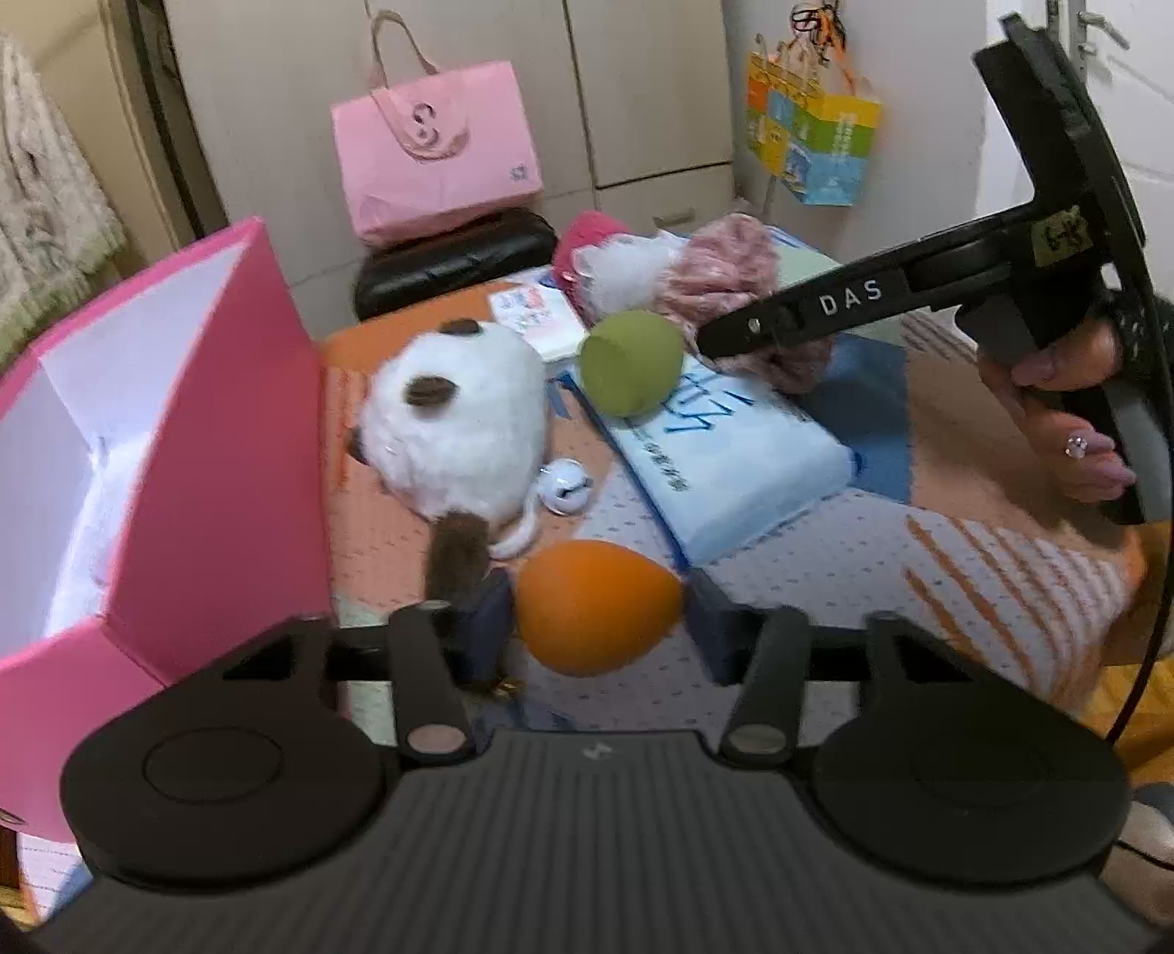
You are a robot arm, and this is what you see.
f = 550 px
the black suitcase vs the blue tissue pack nearer camera: the blue tissue pack
the orange egg-shaped sponge located at <599, 613> vs the green sponge located at <632, 364> nearer camera: the orange egg-shaped sponge
the open pink box vs the small bell nearer camera: the open pink box
the white plush vs the pink bag nearer camera: the white plush
